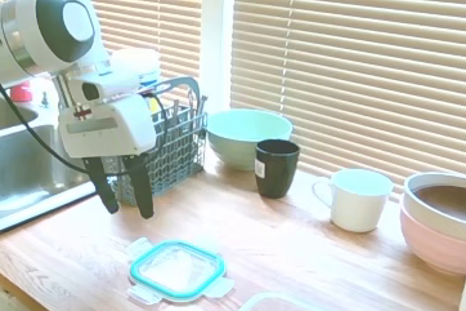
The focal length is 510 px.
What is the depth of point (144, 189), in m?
0.72
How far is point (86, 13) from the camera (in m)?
0.63
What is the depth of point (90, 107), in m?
0.68
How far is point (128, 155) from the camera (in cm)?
69.3
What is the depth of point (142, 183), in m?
0.72
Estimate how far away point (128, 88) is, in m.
0.66
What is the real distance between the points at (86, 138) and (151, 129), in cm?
12.4
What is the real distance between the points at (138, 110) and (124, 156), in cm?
7.4
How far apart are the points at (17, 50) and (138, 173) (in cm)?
22.5
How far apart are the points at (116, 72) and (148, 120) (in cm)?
8.0
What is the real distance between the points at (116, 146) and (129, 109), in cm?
6.3
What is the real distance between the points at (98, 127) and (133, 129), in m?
0.08
